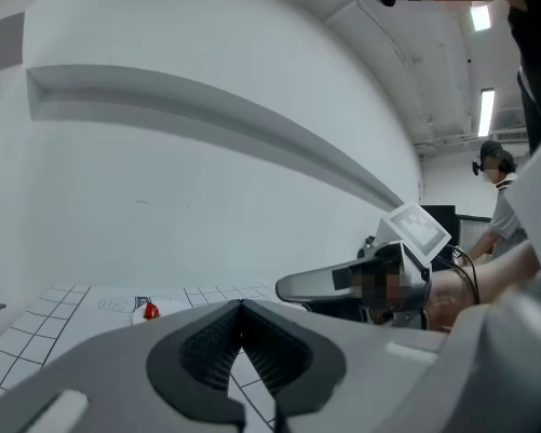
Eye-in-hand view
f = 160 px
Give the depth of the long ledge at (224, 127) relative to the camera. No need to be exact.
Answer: About 636 mm
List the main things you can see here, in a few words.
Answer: Gripper jaws, white wall, grid-lined surface, small red object, handheld device, person in a cap
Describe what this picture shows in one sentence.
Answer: A wide-angle view past dark gripper jaws shows a white surface with black grid lines, a small red object near a plain white wall, an arm with a wired device on the right, and a person in a dark cap in the background.
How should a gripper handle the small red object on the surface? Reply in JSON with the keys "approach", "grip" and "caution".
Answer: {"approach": "move slowly towards it and line the jaws up on either side of it", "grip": "close gently until it is held, then lift", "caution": "keep clear of the arm and device on the right"}
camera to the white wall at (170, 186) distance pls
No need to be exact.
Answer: About 528 mm
